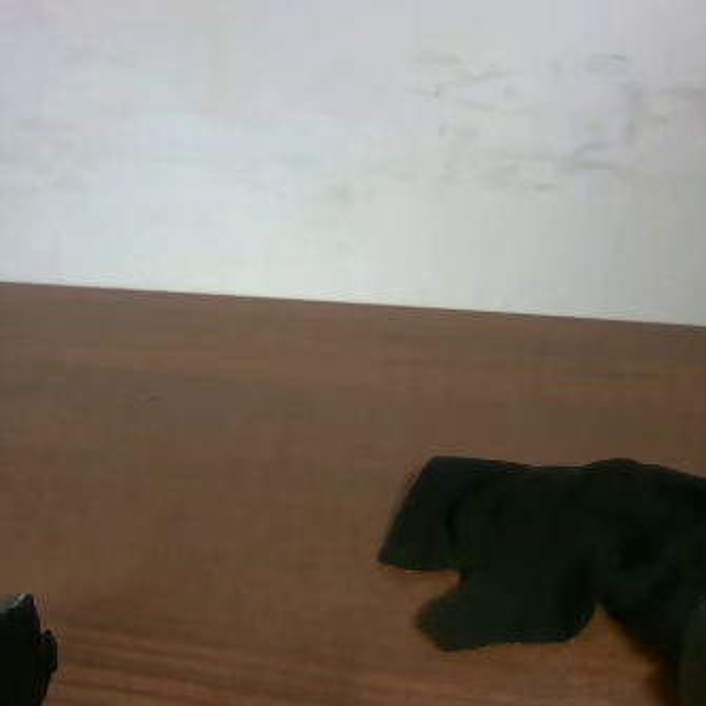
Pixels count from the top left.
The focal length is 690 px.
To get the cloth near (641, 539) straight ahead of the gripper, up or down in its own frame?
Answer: down
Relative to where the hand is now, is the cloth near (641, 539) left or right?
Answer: right
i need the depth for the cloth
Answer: 13 in
